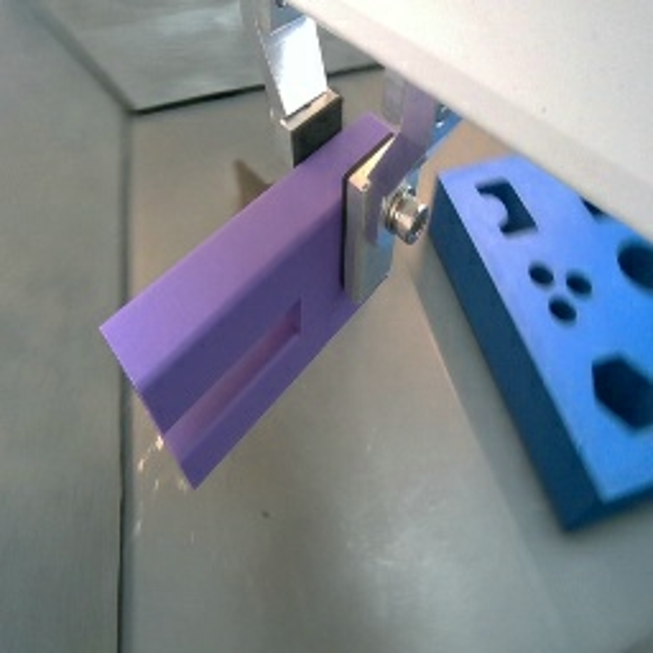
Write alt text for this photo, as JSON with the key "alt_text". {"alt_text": "Metal gripper fingers holding a purple block with a slot in its side, next to a blue block with shaped holes on a grey surface."}
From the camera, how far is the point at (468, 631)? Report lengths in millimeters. Roughly 233 mm from the viewpoint.
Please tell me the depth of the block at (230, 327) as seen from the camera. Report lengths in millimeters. Its depth is about 108 mm.
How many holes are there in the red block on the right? That block is blue, not red.
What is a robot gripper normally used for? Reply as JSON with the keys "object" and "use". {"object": "robot gripper", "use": "grasping, holding and moving objects"}
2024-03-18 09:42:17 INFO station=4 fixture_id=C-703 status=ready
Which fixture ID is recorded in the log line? The fixture ID in the log line is C-703.
